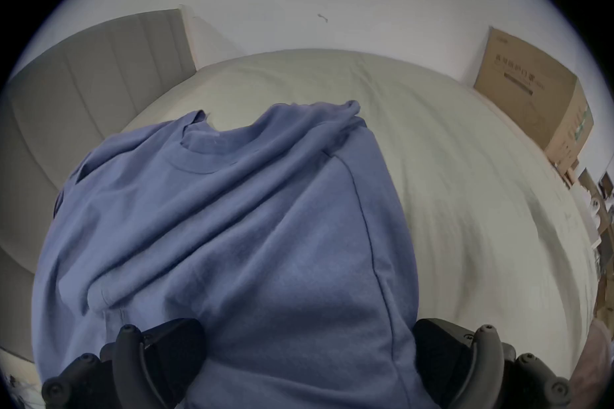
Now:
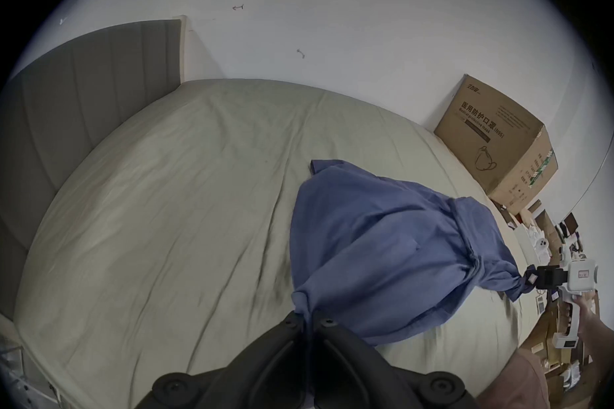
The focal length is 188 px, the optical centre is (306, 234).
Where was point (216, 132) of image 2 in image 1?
[271, 85]
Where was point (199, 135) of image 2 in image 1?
[249, 90]
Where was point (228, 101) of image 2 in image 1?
[265, 65]
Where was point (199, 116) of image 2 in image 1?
[238, 79]
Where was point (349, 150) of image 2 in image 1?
[433, 98]
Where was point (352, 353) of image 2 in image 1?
on the gripper
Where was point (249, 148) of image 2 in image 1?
[328, 92]
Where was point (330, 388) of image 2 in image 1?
on the gripper
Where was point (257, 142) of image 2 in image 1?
[334, 87]
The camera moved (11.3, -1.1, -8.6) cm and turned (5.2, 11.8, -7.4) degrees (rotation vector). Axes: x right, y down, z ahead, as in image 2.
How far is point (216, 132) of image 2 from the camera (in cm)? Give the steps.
Match in image 1: (271, 85)
Lens distortion: too large to triangulate
Depth by eye: about 33.0 cm
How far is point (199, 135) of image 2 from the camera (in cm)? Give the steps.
Match in image 1: (249, 90)
Lens distortion: too large to triangulate
Depth by eye: about 31.4 cm
